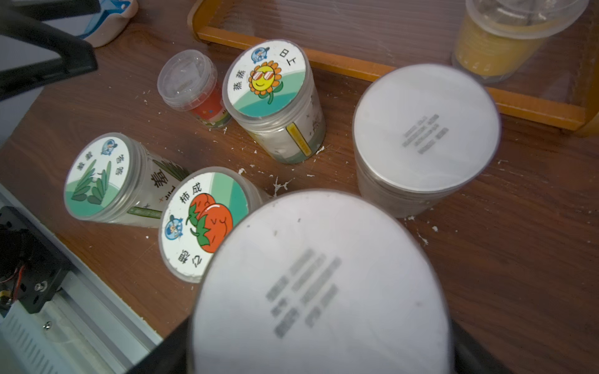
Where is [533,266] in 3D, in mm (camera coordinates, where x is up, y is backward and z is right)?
(-64, -182, 196)

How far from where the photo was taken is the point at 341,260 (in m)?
0.08

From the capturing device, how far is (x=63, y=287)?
28.4 cm

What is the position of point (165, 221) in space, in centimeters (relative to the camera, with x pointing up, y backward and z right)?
(-2.6, -17.2, -11.8)

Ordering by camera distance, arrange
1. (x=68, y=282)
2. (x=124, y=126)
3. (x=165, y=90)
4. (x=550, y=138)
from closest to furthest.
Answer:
(x=550, y=138)
(x=165, y=90)
(x=68, y=282)
(x=124, y=126)

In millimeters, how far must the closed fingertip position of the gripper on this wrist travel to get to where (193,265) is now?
105

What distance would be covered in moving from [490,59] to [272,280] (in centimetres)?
26.3

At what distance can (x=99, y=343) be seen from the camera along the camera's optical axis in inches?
9.90

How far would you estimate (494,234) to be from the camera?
19.6 centimetres

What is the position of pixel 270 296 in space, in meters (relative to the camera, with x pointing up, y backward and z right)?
(-0.035, -0.073, -0.014)

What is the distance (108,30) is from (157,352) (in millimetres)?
590

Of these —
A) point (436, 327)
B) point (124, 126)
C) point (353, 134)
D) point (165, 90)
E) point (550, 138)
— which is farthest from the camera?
point (124, 126)

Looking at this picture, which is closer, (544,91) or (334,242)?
(334,242)

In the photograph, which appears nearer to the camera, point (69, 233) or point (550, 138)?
point (550, 138)

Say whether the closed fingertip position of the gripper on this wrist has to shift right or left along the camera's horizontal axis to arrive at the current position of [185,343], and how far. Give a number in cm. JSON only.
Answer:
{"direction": "left", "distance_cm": 4.2}

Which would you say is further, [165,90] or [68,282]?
[68,282]

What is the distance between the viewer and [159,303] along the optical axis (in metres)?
0.25

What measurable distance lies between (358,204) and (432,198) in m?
0.07

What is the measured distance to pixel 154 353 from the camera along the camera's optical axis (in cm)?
6.9

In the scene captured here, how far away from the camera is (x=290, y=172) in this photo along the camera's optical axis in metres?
0.26

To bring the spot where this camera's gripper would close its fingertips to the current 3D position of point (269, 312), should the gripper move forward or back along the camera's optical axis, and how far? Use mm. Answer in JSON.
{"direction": "back", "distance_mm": 24}

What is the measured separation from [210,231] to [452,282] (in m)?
0.21

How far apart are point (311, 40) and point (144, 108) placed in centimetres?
29.5

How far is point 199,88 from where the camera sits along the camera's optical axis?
9.62 inches

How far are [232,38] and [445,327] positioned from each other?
0.38m

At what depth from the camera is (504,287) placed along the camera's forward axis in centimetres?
18.2

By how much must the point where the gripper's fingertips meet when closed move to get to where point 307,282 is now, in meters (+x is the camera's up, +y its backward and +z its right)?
(0.019, 0.020, -0.001)
